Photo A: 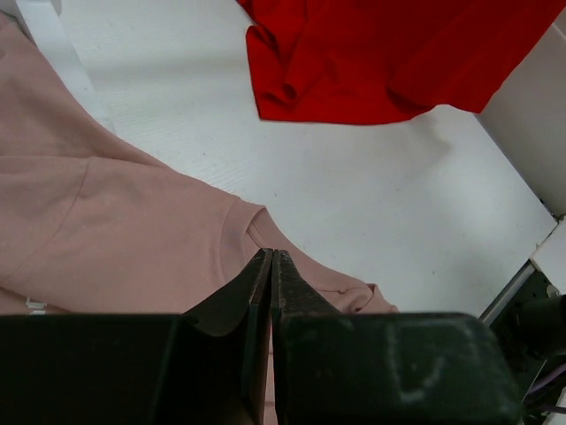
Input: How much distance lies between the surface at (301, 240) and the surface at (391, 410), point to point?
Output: approximately 32.3 cm
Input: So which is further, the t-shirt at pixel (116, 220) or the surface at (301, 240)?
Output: the surface at (301, 240)
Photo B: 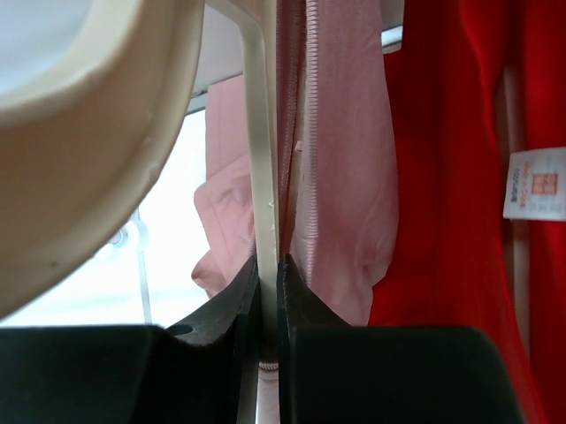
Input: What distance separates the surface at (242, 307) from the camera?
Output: approximately 8.8 cm
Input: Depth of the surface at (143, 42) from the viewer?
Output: approximately 7.6 cm
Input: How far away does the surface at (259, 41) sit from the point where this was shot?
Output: approximately 9.6 cm
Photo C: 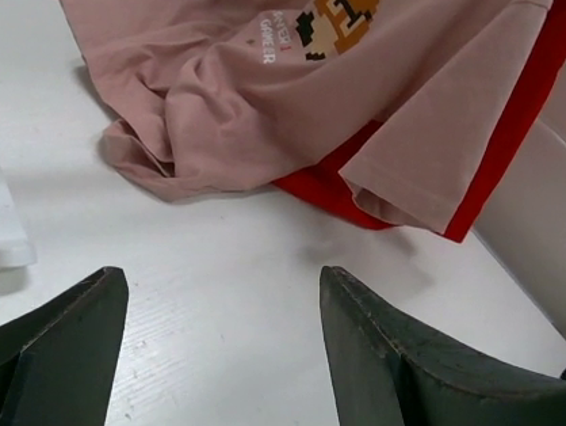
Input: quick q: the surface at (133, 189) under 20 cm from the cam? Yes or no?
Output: no
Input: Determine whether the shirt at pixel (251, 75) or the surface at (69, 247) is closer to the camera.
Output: the surface at (69, 247)
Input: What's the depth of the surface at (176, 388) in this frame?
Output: approximately 38.4 cm
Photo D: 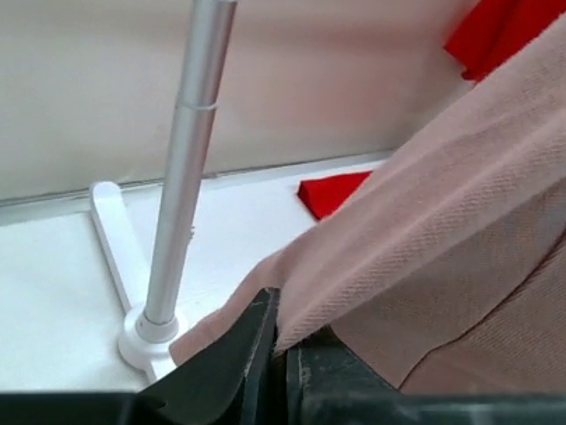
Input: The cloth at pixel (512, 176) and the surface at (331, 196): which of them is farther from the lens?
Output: the surface at (331, 196)
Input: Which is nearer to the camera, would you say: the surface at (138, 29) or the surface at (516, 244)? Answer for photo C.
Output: the surface at (138, 29)
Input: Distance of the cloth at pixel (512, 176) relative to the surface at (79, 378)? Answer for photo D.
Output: approximately 42.6 cm
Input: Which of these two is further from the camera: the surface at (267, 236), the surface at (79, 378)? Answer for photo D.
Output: the surface at (267, 236)
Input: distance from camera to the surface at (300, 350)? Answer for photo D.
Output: approximately 9.7 cm
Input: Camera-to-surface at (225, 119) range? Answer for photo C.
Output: approximately 56.8 cm
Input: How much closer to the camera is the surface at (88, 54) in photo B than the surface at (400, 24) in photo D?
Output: 60.2 cm
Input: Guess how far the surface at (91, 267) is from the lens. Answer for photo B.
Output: approximately 60.3 cm
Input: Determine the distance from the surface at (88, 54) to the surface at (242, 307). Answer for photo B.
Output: approximately 6.5 cm
